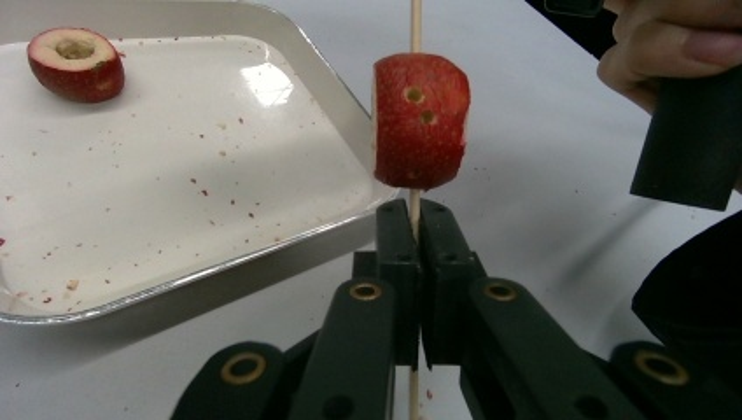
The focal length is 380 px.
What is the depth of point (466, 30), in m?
0.331
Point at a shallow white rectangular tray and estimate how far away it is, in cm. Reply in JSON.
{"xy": [174, 179], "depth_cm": 14.6}
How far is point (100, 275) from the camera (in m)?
0.118
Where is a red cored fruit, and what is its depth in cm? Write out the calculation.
Location: (420, 83)
Edge pixels: (422, 55), (422, 188)
Size in pixels = 188 - 55 = 133 px
Actual size: about 2.5 cm
Depth = focal length * actual size / size in pixels = 380 * 2.5 / 133 = 7.1 cm
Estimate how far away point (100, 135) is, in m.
0.147
